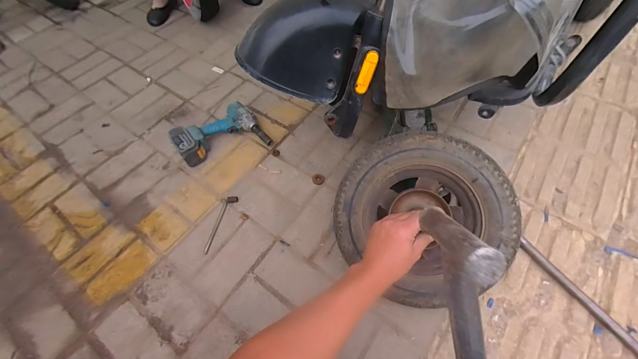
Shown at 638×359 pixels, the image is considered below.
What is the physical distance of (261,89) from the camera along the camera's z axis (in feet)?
3.132

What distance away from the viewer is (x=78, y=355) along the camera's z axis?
0.558 m

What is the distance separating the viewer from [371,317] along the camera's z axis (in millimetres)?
568

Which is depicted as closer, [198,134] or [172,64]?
[198,134]

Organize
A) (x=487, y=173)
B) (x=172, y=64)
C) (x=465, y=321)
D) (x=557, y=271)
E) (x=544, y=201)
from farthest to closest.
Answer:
1. (x=172, y=64)
2. (x=544, y=201)
3. (x=557, y=271)
4. (x=487, y=173)
5. (x=465, y=321)

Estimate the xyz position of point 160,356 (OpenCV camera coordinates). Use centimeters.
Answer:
(-32.5, 36.3, 55.3)

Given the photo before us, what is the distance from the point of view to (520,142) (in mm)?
781

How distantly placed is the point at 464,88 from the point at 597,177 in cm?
54.7

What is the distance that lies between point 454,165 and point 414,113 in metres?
0.210

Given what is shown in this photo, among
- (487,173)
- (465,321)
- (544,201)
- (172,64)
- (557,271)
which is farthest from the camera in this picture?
(172,64)

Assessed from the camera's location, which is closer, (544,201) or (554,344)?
(554,344)

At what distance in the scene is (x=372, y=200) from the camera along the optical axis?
1.812 feet

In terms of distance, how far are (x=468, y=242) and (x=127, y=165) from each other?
37.18 inches

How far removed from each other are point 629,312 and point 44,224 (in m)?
1.407

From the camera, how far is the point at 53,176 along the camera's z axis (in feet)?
2.647

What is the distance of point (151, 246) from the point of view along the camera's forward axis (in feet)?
2.219

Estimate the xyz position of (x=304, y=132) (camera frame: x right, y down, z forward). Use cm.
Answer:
(-4.4, -14.7, 84.3)

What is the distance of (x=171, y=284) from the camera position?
2.065 ft

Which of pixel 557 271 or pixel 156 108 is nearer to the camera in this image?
pixel 557 271

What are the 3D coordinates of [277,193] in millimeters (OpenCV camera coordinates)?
(-112, 37, 734)

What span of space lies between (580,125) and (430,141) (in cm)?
63.3

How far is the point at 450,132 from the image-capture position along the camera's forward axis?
809mm

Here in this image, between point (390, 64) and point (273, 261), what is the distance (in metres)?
0.486
